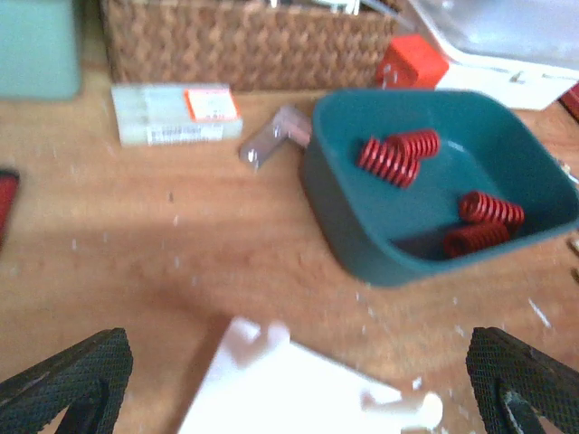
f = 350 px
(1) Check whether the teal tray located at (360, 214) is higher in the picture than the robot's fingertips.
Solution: Yes.
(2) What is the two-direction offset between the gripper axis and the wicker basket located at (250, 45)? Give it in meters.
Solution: Go 0.042 meters to the left and 0.078 meters up.
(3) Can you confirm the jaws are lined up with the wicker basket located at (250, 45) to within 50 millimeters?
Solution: no
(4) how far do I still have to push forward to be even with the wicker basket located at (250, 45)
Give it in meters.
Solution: About 0.255 meters, forward only.
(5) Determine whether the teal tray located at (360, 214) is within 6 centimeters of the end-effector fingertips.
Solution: no
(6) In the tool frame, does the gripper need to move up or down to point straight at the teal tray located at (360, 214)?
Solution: In the end effector's frame, pointing straight at the teal tray located at (360, 214) requires the gripper to move down.
